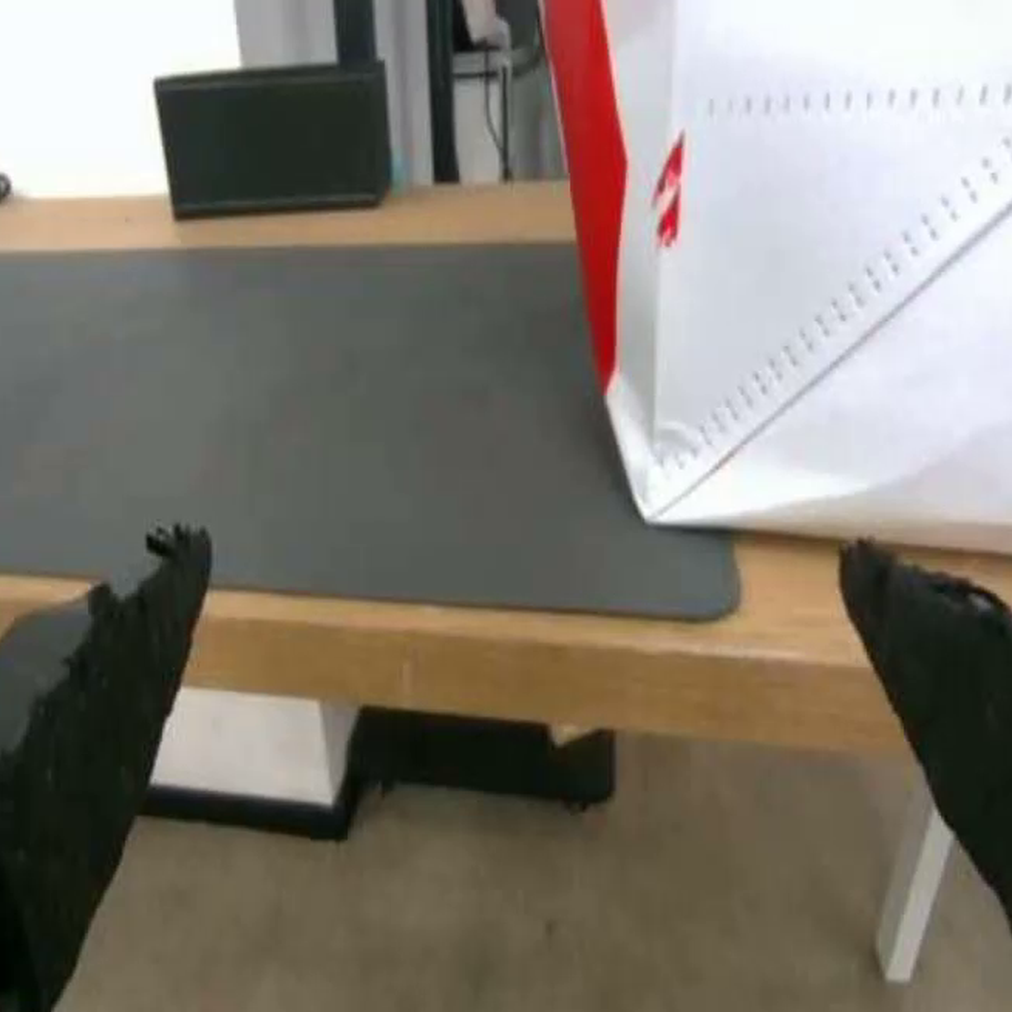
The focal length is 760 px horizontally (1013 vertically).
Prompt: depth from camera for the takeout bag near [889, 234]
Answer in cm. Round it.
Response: 19

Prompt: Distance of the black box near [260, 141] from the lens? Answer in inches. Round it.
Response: 28

